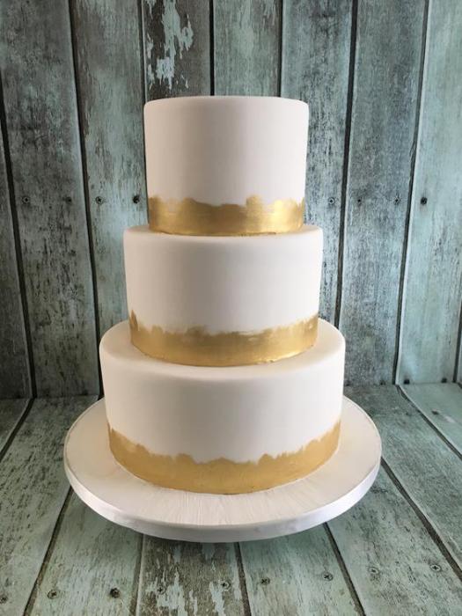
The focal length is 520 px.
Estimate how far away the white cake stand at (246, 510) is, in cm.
59.3
